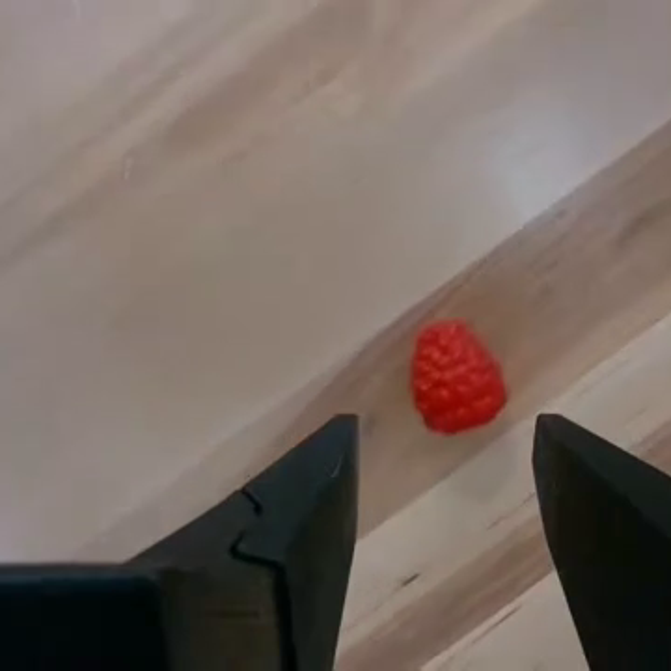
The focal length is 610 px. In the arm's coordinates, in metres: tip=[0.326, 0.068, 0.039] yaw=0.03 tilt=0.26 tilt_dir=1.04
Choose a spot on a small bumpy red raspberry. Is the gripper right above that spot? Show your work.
Small bumpy red raspberry: pixel (459, 390)
Spot straight below the gripper: (423, 400)
Gap right in the picture ≈ 0.008 m
Gap up in the picture ≈ 0.003 m
Picture right, in the arm's axes = (cos(yaw), sin(yaw)) = (cos(0.03), sin(0.03)) = (1.000, 0.030)
Picture up, in the arm's axes = (-sin(yaw), cos(yaw)) = (-0.030, 1.000)
Move = gap right × picture right + gap up × picture up = 0.008 × (1.000, 0.030) + 0.003 × (-0.030, 1.000) = (0.008, 0.003) m
New position = tip + move = (0.326, 0.068) + (0.008, 0.003) = (0.334, 0.071) m
Length of the move = √(0.008² + 0.003²) = 0.009 m
Lined up (within 0.02 m)? 0.009 < 0.02, so yes
